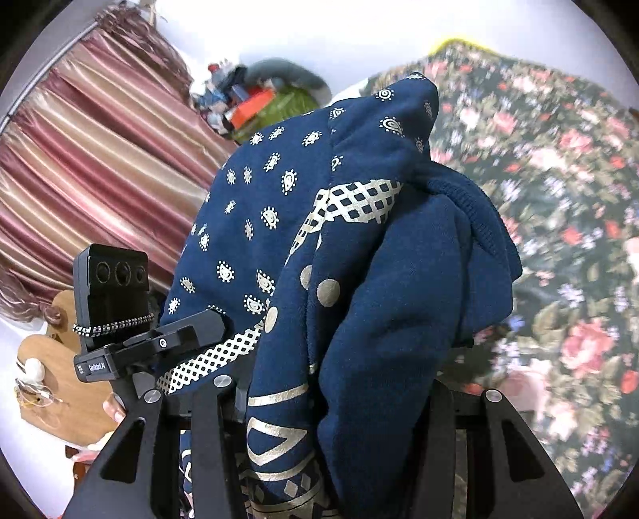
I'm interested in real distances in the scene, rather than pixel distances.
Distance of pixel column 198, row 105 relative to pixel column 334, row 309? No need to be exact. Around 201 cm
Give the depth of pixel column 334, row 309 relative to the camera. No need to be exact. Around 7 cm
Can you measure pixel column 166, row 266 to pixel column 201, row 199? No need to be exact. Around 51 cm
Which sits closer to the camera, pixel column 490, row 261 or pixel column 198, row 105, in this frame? Pixel column 490, row 261
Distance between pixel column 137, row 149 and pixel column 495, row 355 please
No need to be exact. Around 191 cm
